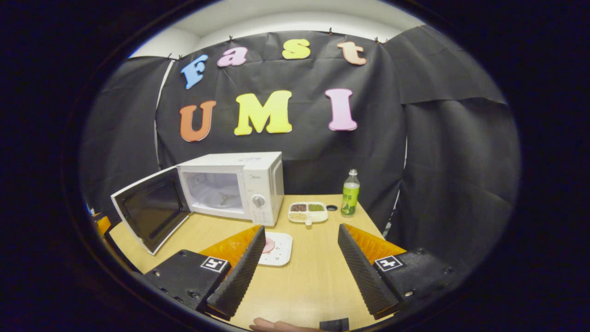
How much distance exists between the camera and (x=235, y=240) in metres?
0.104

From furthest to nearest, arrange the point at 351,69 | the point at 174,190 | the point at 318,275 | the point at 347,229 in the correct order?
the point at 351,69, the point at 174,190, the point at 318,275, the point at 347,229

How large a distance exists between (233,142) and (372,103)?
872mm

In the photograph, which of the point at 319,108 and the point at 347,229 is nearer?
the point at 347,229

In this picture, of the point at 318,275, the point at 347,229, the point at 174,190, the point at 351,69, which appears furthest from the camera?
the point at 351,69

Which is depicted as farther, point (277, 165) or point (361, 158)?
point (361, 158)

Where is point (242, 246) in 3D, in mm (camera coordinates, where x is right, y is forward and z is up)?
(-43, 98, -69)

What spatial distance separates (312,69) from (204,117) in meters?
0.745

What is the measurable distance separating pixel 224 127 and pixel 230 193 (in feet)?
1.485

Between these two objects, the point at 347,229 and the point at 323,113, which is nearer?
the point at 347,229

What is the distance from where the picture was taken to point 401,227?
74.2 cm

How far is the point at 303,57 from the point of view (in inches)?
26.26

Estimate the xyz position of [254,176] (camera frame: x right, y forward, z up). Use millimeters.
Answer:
(-127, 429, -25)

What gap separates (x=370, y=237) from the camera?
0.103 m

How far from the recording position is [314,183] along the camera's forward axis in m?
0.844

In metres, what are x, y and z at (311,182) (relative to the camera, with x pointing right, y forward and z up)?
(0.084, 0.843, -0.083)

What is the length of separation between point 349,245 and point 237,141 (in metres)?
0.849

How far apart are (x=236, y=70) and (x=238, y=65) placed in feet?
0.164

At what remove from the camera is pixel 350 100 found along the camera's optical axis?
721mm

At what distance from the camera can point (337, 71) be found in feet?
2.231

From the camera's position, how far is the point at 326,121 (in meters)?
0.762

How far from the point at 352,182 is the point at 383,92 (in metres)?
0.705

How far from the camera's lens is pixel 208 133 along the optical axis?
31.01 inches
